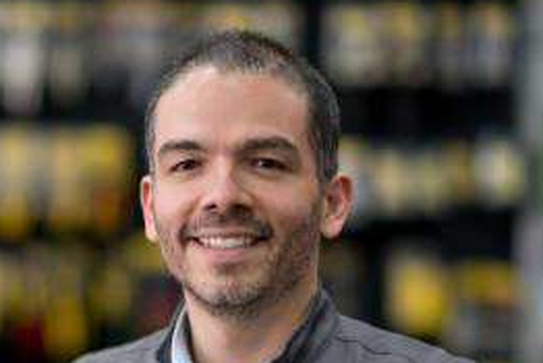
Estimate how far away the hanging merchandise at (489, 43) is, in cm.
536.7
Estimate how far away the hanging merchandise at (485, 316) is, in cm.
539.5
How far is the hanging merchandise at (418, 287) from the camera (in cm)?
537.1
